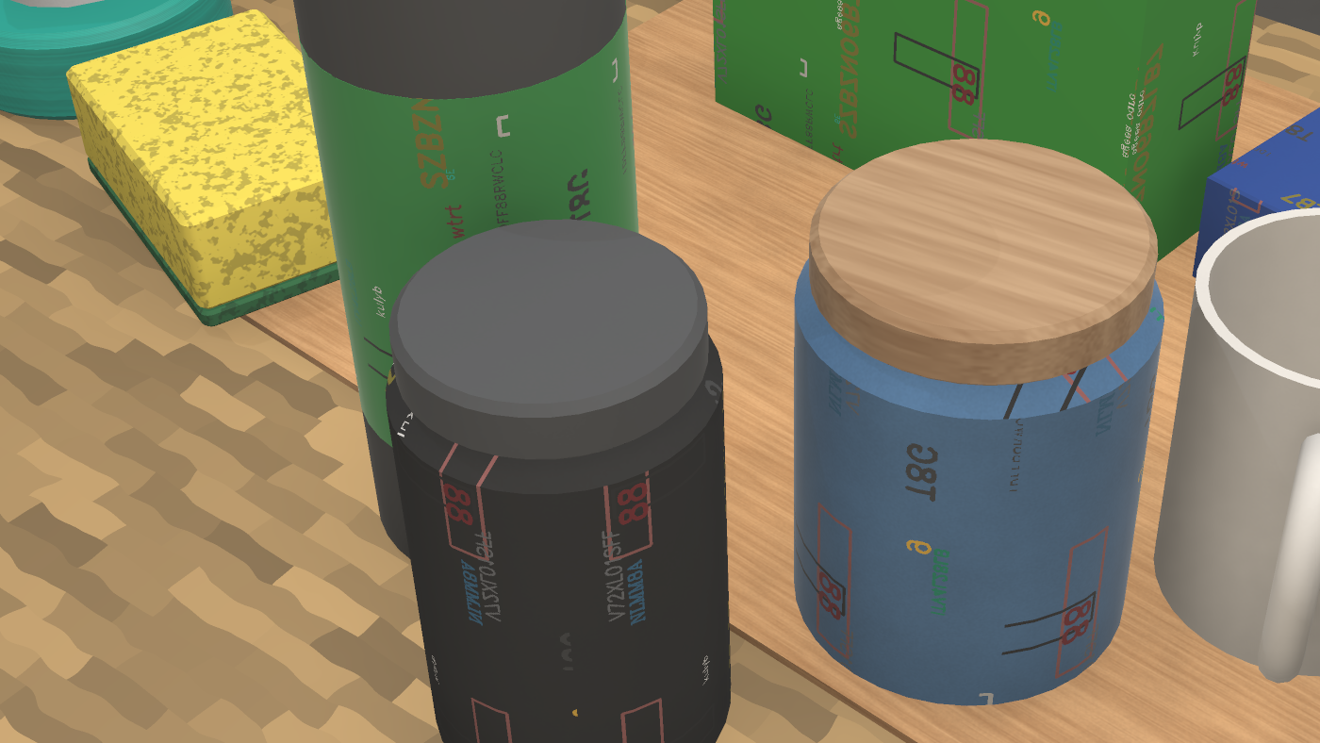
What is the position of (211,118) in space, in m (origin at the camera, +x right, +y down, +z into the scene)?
(-0.141, -0.079, 0.665)

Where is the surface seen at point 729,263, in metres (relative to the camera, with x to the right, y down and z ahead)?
(0.022, -0.034, 0.663)

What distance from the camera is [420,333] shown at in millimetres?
441

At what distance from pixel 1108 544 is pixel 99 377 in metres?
0.309

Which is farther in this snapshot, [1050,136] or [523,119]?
[1050,136]

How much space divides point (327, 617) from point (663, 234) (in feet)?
0.607

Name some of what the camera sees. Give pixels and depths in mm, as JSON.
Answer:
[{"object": "mug", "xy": [1249, 451], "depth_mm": 490}, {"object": "sponge", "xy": [213, 161], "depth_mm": 646}]

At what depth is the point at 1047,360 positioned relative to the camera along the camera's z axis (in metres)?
0.449

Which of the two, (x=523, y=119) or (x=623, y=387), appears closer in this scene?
(x=623, y=387)

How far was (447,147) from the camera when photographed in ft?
1.542

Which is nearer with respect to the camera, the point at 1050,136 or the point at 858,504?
the point at 858,504

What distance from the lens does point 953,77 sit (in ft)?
2.115

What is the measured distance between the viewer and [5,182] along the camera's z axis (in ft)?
2.360

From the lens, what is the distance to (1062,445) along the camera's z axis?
462 millimetres

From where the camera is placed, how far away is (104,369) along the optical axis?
0.639m

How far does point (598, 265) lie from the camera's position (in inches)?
18.01

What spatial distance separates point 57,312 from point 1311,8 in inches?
65.23

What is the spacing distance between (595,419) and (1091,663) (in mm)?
164
